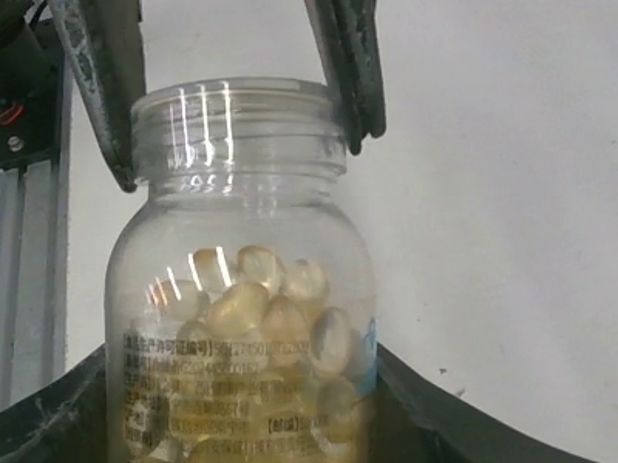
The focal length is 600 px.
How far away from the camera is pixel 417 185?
1.426 ft

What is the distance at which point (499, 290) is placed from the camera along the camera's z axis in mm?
378

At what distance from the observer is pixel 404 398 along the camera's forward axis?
0.328 ft

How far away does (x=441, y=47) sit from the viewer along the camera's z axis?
519 millimetres

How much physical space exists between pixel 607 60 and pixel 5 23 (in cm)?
47.6

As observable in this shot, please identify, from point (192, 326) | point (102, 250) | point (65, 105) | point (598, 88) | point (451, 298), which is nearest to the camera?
point (192, 326)

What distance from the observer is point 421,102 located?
0.48 meters

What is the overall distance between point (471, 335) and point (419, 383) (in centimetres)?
26.6

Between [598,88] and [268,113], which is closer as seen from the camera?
[268,113]

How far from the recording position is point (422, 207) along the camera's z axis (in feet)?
1.39

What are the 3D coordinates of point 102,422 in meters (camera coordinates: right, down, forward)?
(-0.037, 0.034, 0.102)

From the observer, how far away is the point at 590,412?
329 mm

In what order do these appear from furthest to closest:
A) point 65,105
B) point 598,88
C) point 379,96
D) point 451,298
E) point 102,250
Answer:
point 65,105 → point 598,88 → point 102,250 → point 451,298 → point 379,96

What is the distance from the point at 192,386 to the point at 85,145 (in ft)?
1.48

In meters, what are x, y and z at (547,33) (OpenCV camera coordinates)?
(0.190, -0.158, 0.514)

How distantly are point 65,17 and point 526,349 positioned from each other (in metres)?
0.32

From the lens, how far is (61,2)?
0.345 ft

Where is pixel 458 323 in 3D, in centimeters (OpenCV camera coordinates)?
(8.9, 5.6, 36.8)

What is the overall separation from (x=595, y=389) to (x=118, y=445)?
0.31 meters

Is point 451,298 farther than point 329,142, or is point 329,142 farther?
point 451,298

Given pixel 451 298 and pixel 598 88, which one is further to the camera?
pixel 598 88

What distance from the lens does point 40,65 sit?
1.752 ft
